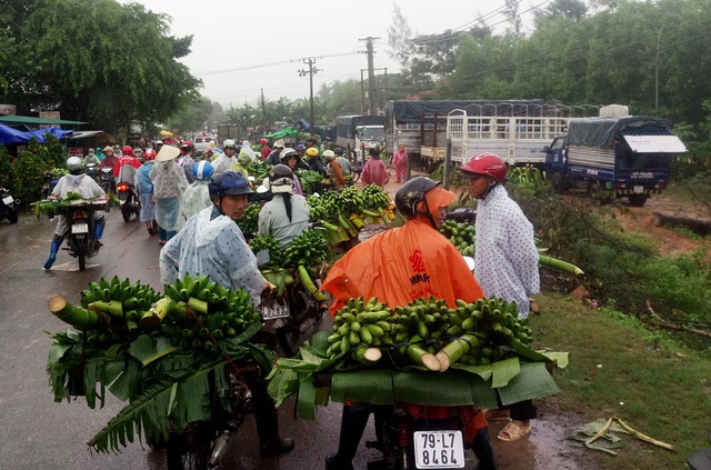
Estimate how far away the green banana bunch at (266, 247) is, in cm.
634.4
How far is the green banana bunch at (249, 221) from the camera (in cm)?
772.7
